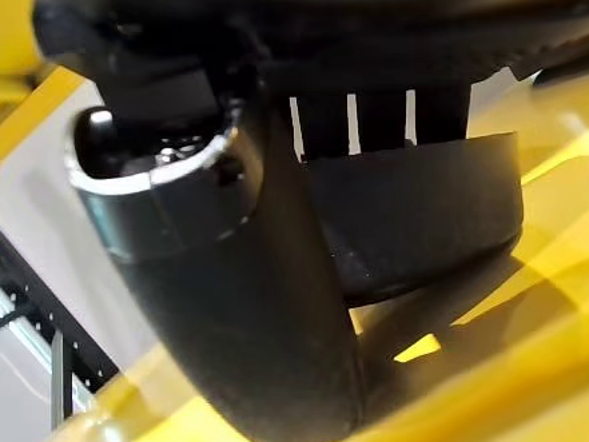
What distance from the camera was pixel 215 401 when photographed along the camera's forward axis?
7.2 cm

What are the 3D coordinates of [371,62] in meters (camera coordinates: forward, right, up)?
(0.059, 0.012, 0.024)

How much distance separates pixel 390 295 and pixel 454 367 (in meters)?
0.020

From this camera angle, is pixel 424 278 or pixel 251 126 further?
pixel 424 278

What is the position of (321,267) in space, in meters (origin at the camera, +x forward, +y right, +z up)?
(0.066, 0.004, -0.008)

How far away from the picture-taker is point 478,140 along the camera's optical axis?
89 millimetres

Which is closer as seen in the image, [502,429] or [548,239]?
[502,429]

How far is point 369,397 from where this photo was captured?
0.094 metres

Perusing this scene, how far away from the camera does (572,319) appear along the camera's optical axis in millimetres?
72

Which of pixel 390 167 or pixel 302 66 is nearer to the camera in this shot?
pixel 302 66

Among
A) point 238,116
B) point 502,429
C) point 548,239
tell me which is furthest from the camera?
point 548,239

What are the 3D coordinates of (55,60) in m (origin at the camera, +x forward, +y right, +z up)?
(0.057, -0.032, 0.022)

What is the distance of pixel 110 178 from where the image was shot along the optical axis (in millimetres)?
57

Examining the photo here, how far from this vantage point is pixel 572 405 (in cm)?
6.7

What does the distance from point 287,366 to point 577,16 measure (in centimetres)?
6.8

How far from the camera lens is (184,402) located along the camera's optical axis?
8.52 inches

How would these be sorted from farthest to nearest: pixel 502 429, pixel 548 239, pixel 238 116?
1. pixel 548 239
2. pixel 502 429
3. pixel 238 116

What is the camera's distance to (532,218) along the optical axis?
0.118 meters

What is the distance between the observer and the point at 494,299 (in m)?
0.094

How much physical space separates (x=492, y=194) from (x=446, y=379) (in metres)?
0.043

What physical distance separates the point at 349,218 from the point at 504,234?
0.145 ft

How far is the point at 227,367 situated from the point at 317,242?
24mm
